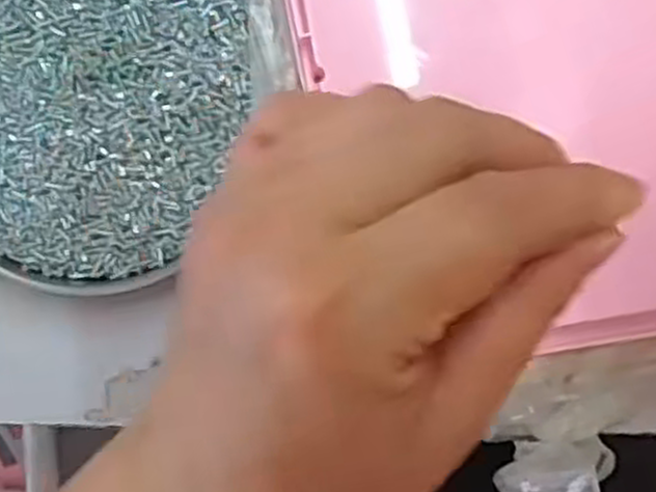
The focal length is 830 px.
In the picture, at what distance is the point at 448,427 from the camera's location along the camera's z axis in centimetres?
17.9

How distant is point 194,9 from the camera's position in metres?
0.278

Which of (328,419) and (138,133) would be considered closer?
(328,419)

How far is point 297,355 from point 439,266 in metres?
0.031

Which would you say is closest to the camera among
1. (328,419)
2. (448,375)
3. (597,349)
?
(328,419)

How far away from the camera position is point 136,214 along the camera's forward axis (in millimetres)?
285

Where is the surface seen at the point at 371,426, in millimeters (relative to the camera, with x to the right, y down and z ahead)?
(8, 35, 164)

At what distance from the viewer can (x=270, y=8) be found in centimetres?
26.1

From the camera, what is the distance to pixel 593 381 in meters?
0.269

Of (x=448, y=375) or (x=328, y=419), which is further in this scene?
(x=448, y=375)

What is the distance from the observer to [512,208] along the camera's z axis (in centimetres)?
16.9

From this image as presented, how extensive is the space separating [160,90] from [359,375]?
0.166 metres

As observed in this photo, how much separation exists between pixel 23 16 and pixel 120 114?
0.162 feet

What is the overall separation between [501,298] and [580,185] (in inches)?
1.12

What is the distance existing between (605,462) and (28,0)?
246mm

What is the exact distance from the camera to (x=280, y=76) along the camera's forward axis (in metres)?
0.261

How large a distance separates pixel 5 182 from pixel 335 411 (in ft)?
0.574

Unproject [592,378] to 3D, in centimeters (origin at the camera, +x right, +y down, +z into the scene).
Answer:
(7.9, 4.0, 26.8)

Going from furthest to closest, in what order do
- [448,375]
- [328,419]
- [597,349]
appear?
[597,349] → [448,375] → [328,419]

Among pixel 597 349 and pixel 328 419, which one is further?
pixel 597 349

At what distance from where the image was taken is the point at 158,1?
28.0 centimetres

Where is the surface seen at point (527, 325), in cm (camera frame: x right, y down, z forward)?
(4.2, 1.7, 18.7)

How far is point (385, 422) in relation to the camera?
16.6cm
